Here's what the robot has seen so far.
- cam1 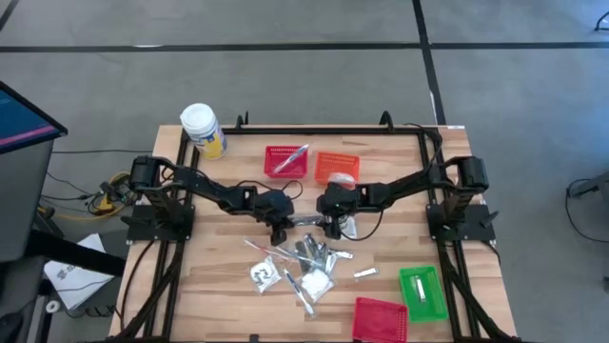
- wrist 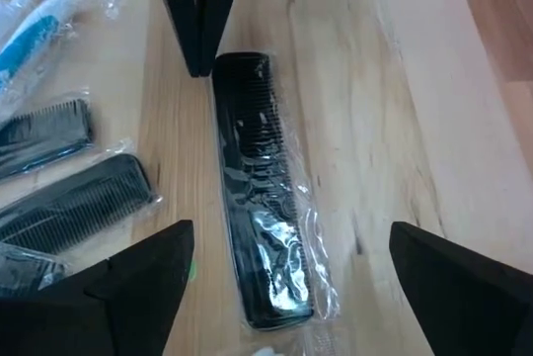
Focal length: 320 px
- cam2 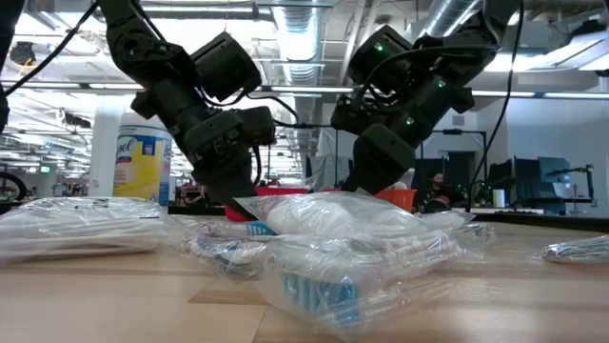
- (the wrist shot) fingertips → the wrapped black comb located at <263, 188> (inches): 1.3
